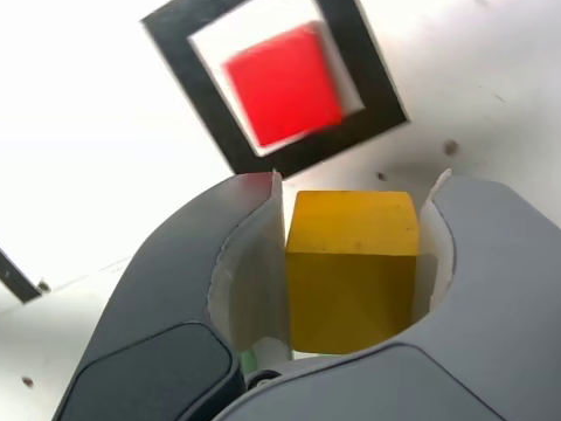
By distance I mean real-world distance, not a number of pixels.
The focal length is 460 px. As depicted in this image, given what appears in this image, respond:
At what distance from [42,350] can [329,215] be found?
0.30 metres

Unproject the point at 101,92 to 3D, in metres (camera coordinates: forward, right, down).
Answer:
(0.245, -0.096, -0.063)

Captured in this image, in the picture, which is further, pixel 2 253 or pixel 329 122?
pixel 2 253

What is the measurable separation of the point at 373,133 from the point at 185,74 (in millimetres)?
102

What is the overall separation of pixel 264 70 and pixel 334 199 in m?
0.07

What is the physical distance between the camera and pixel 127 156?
260 mm

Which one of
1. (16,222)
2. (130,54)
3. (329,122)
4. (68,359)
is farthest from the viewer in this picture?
(68,359)

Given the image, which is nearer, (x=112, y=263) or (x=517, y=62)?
(x=517, y=62)

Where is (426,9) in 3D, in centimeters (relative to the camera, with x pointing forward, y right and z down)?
(21.1, 6.7, -9.3)

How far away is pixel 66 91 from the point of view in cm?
24.7

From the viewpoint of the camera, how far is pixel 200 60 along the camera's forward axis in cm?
23.2

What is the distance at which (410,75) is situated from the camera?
0.23 metres

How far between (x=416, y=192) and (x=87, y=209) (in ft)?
0.64

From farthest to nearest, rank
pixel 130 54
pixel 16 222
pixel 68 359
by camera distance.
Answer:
pixel 68 359 → pixel 16 222 → pixel 130 54

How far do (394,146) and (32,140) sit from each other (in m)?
0.20

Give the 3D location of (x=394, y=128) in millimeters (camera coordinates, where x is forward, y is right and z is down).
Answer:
(237, 59, -43)

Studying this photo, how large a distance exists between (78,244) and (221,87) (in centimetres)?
14.2

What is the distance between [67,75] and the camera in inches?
9.54

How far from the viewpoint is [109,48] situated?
0.23 meters

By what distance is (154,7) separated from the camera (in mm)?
223

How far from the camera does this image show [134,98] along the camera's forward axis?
24.5 centimetres

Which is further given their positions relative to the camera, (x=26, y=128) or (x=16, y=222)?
(x=16, y=222)

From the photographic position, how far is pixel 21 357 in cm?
34.8
